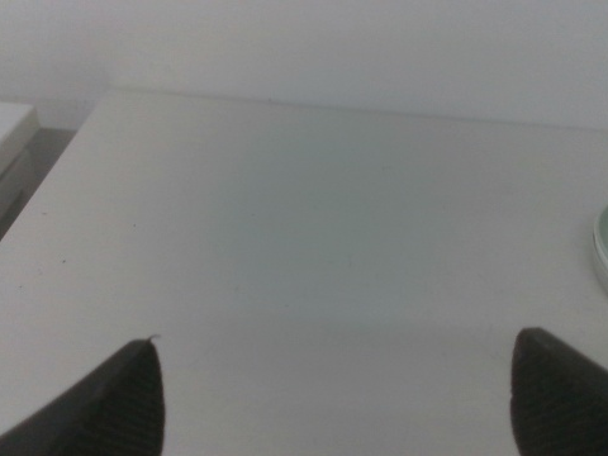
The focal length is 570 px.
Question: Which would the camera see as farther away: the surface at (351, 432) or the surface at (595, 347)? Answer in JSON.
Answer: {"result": "surface at (595, 347)"}

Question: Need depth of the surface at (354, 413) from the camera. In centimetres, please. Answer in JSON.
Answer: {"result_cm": 31.1}

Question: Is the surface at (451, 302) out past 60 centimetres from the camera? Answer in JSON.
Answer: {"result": false}

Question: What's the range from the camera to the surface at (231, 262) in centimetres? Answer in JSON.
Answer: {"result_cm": 40.0}

